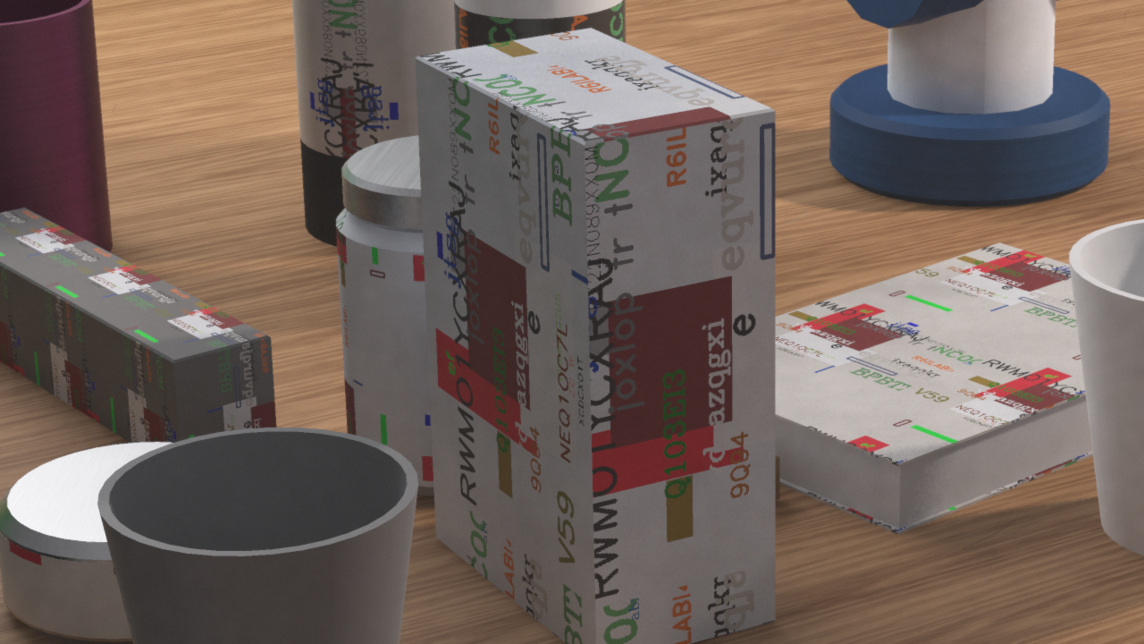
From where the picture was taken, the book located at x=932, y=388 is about 100.0 cm away.
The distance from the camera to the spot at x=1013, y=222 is 124.1 cm.
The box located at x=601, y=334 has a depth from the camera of 82.9 cm.
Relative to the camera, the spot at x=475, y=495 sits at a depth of 91.9 cm.
